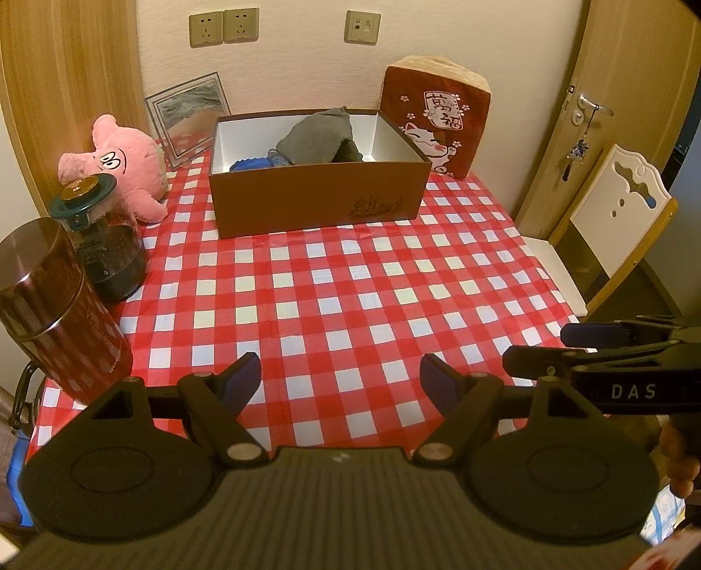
Question: What distance separates the dark red lucky-cat cushion from the camera, in m? Write "None" for anything that's not in the picture.
Answer: About 0.613 m

Question: Could you check which is nearer to the camera, the white chair or pixel (122, 318)? Write "None" for anything that's not in the picture.
Answer: Pixel (122, 318)

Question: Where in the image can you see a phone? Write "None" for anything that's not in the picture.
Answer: None

Question: At what distance from the camera does pixel (193, 300) appear, in m?
Answer: About 0.408 m

Question: Is a brown cardboard box visible? Reply YES or NO.
Answer: YES

Question: distance from camera to the pink plush toy, in m? Write "None" for anything that's not in the picture.
Answer: About 0.407 m

Question: Report the depth value at pixel (335, 380). (Unit: m)
Answer: About 0.352 m

